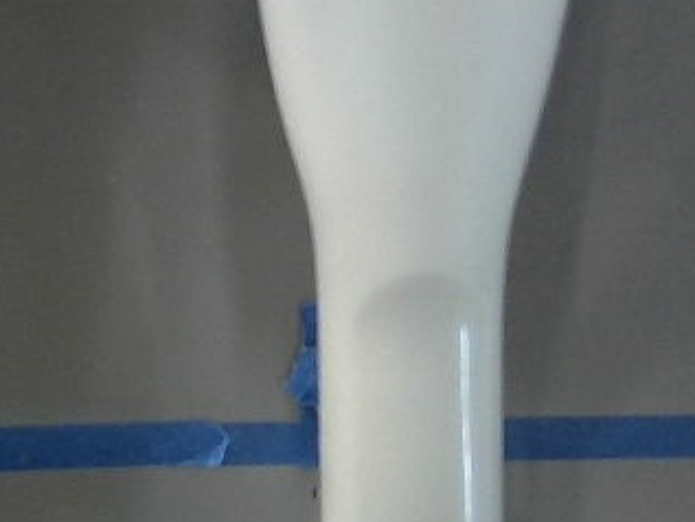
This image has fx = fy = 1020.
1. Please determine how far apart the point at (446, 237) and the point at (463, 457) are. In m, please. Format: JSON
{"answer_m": 0.027}
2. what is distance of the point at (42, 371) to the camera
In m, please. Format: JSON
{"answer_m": 0.188}
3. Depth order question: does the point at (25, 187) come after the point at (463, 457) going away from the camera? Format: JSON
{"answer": true}
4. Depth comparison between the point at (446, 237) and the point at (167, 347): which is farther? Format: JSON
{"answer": "point at (167, 347)"}
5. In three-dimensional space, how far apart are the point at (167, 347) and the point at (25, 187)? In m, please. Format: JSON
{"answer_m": 0.039}
